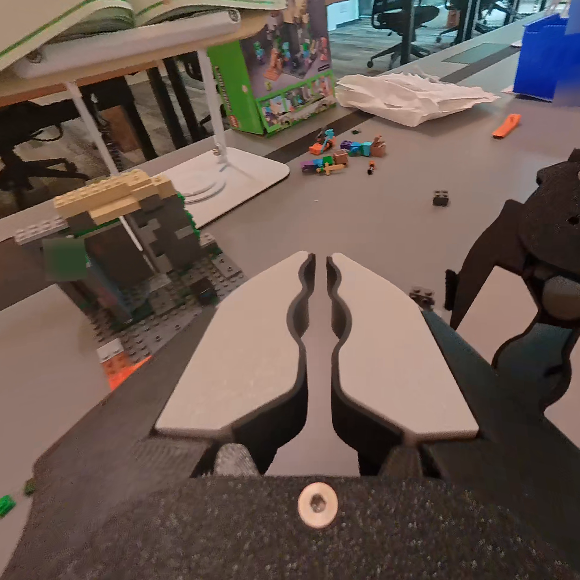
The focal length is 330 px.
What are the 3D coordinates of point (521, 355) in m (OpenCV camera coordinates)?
(0.162, 0.044, 0.211)

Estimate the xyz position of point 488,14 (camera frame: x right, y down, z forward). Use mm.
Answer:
(2586, -3570, 3830)

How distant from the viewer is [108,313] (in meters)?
0.300

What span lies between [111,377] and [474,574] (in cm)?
25.7

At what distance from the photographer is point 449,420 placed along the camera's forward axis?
0.208 feet

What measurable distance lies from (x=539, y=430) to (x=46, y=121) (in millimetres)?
1775

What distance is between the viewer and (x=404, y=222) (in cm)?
33.2

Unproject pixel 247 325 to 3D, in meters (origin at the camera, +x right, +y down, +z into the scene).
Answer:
(-0.010, 0.009, 0.091)

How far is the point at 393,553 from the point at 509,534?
0.056ft

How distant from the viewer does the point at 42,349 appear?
11.43 inches

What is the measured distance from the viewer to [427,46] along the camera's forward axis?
3.643 metres

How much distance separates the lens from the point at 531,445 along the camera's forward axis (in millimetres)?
58

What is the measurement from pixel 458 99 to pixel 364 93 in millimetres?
160

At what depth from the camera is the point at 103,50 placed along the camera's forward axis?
293 millimetres

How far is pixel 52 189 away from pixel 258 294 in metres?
2.632

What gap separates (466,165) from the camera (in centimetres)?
39.3

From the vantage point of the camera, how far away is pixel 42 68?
0.912 ft

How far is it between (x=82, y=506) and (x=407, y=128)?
57.7 centimetres
